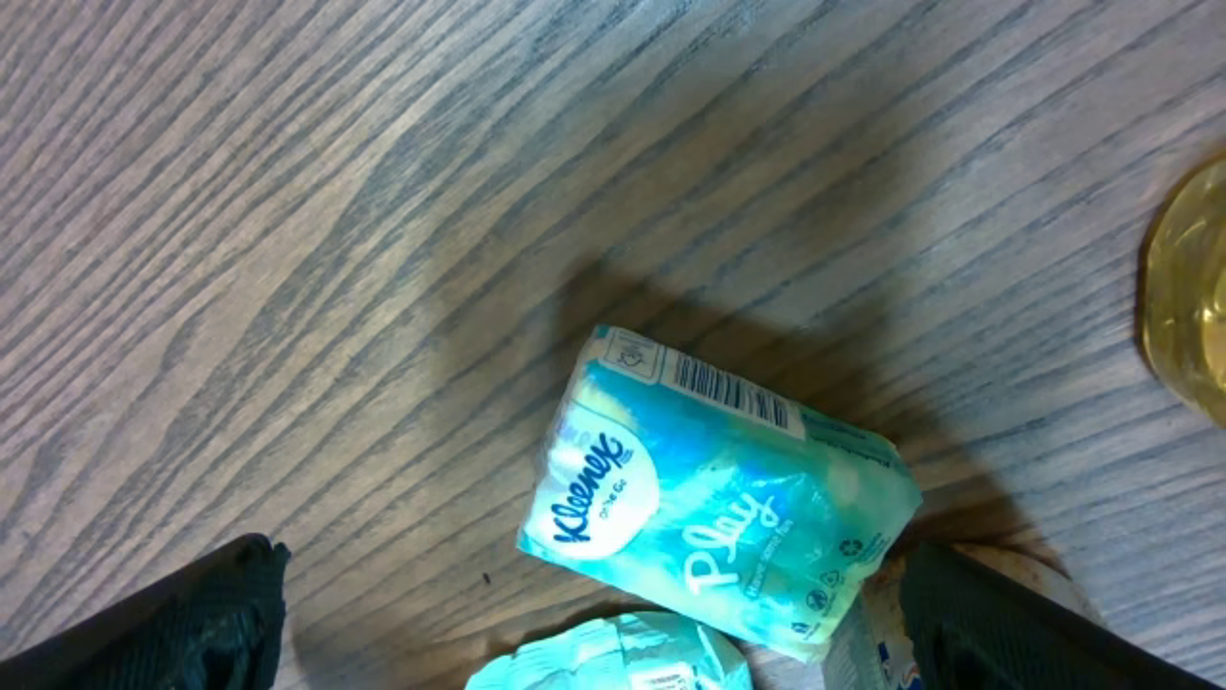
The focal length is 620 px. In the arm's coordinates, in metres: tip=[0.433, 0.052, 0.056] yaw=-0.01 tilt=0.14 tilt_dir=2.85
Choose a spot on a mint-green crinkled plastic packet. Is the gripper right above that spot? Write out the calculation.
Mint-green crinkled plastic packet: at (721, 501)
Where the gripper would land: (630, 450)
Offset right in the picture ≈ 0.019 m
Offset up in the picture ≈ -0.011 m
Picture right, in the arm's axes = (cos(yaw), sin(yaw)) = (cos(-0.01), sin(-0.01)) = (1.000, -0.010)
Picture up, in the arm's axes = (-sin(yaw), cos(yaw)) = (0.010, 1.000)
Move = offset right × picture right + offset up × picture up = 0.019 × (1.000, -0.010) + (-0.011) × (0.010, 1.000) = (0.019, -0.011) m
New position = tip + move = (0.433, 0.052) + (0.019, -0.011) = (0.452, 0.041) m
Distance to move = √(0.019² + (-0.011)²) = 0.022 m
Lined up (within 0.02 m)? 0.022 ≥ 0.02, so no
